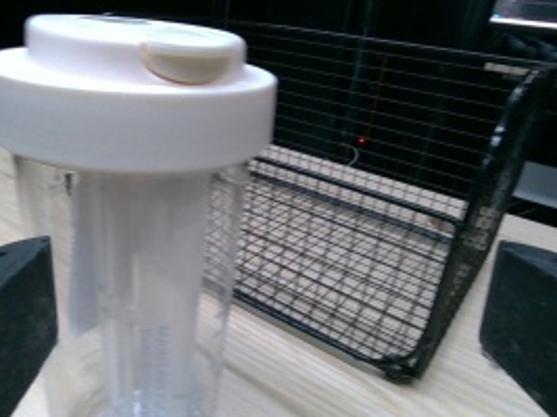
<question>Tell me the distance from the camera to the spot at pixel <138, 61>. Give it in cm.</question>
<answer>10.3 centimeters or so.</answer>
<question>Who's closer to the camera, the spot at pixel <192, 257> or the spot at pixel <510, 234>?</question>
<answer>The spot at pixel <192, 257> is the nearer one.</answer>
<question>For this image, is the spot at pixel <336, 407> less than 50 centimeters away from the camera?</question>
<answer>yes</answer>
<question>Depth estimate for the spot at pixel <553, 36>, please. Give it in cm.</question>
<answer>Maybe 170.2 centimeters.</answer>
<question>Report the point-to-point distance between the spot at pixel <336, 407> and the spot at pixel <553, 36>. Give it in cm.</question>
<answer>My estimate is 186.0 centimeters.</answer>
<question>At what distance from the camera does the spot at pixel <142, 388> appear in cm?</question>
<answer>Around 13.8 centimeters.</answer>
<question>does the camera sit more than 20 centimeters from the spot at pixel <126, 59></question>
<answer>no</answer>
